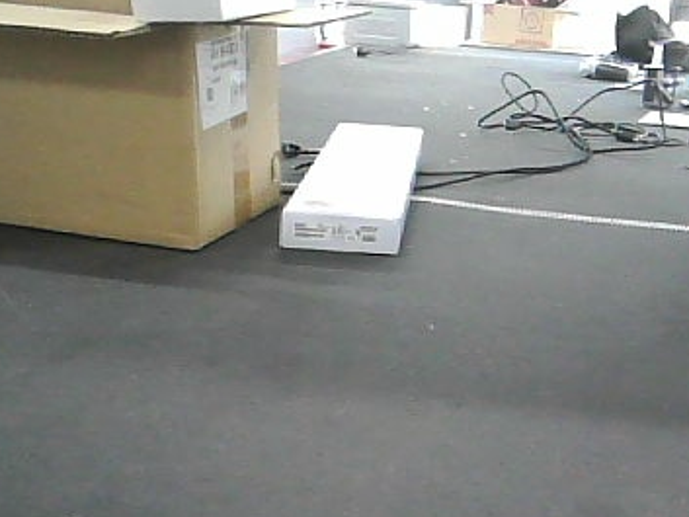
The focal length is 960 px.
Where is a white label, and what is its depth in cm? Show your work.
Pixel: (223, 55)
Edges: (220, 38), (225, 122)
Apparent span = sqrt((225 - 220)^2 + (122 - 38)^2) = 84 px
Actual span ≈ 9.0 cm
Depth = focal length * actual span / apparent span = 960 * 9.0 / 84 = 102.9 cm
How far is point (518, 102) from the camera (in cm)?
228.5
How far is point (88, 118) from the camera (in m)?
1.059
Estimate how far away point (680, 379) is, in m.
0.853
